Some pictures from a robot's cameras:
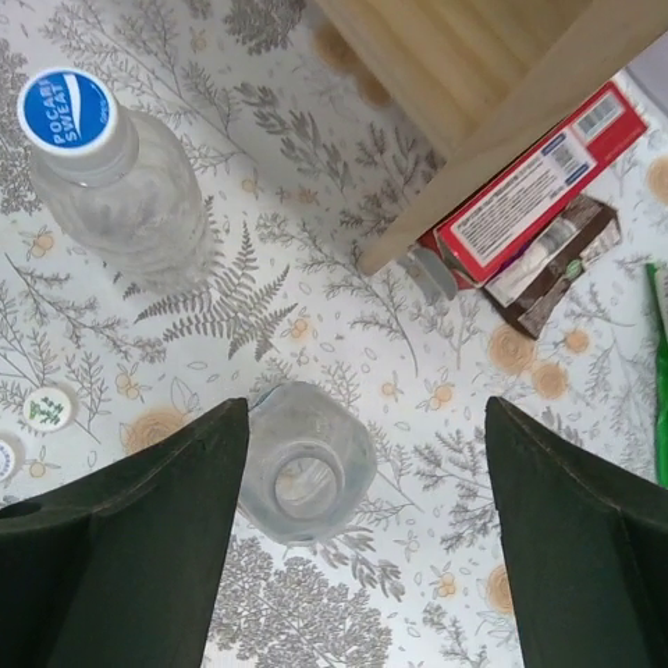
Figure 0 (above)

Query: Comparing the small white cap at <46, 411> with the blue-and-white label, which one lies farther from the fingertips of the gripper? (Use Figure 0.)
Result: the small white cap
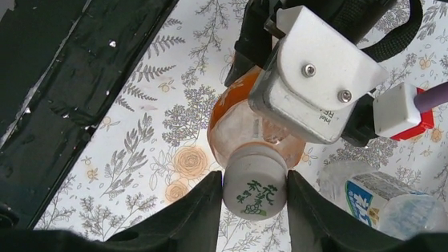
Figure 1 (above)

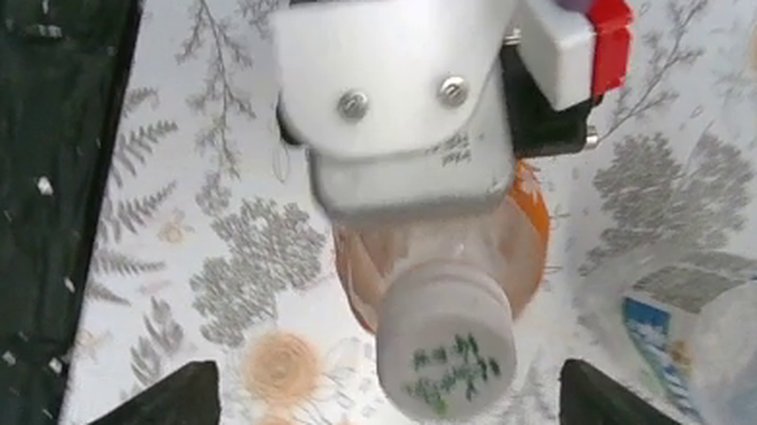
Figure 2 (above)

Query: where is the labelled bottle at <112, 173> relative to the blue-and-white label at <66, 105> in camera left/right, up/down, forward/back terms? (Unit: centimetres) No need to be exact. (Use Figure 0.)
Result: right by 0 centimetres, down by 1 centimetre and forward by 2 centimetres
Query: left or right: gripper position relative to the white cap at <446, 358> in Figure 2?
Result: left
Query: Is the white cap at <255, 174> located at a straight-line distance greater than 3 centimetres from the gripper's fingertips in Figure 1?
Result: no
